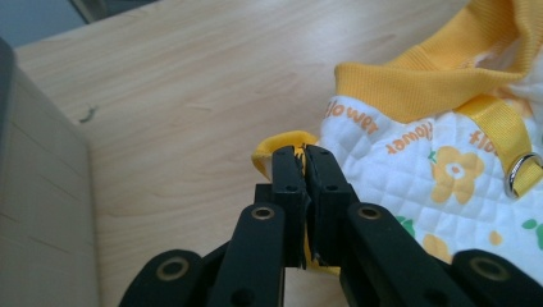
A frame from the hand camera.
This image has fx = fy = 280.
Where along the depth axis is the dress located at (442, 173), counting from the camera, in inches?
5.2 in or so.
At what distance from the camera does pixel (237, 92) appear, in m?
Roughly 0.220 m.
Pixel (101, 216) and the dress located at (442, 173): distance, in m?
Best guess: 0.195 m.
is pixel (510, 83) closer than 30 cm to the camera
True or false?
true
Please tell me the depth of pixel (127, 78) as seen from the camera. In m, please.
That's 0.243 m.
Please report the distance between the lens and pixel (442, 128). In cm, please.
About 13.5 cm from the camera.
